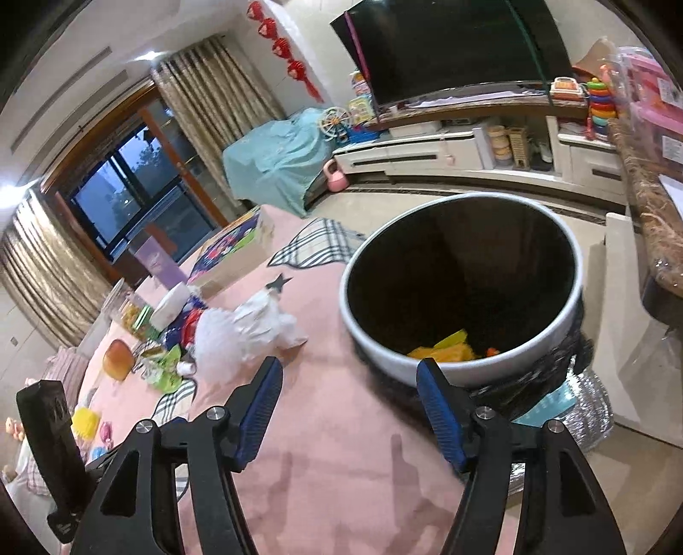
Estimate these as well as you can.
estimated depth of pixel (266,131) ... 2.0 metres
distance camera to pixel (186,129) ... 1.8 metres
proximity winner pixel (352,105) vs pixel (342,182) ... pixel (352,105)
